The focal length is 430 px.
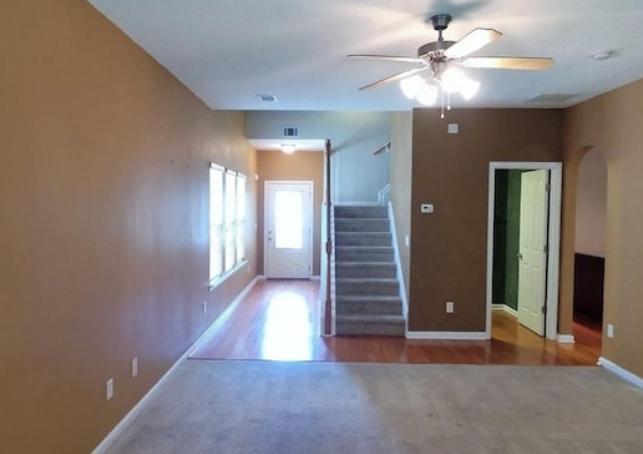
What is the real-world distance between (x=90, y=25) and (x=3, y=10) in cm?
72

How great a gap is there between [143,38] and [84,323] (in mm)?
1853

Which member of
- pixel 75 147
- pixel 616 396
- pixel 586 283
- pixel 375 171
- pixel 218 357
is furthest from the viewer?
pixel 375 171

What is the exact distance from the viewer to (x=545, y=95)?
4.33 m

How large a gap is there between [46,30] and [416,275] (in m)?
4.15

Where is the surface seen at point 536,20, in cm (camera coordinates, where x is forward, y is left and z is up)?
(254, -126, 122)

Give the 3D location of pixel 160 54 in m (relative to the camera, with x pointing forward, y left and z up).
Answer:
(3.13, 1.20, 1.29)

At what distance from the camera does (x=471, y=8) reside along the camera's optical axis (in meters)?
2.35

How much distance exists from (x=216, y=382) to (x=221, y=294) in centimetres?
205

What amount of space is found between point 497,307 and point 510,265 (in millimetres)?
684

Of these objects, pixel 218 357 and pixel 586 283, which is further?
pixel 586 283

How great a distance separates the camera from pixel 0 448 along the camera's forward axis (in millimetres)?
1759

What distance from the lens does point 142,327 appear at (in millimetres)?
3133

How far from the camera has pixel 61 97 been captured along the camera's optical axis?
208cm

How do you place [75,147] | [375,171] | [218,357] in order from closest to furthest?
[75,147], [218,357], [375,171]

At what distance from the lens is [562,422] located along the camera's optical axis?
3.15 meters

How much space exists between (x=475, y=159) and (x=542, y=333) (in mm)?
2204

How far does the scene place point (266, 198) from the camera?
8.83 meters

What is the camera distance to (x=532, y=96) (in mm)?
4373

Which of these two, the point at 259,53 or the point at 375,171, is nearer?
the point at 259,53

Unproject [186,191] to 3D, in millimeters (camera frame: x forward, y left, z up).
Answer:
(4070, 1293, 342)

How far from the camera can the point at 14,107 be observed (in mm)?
1739

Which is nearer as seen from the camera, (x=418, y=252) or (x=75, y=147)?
(x=75, y=147)
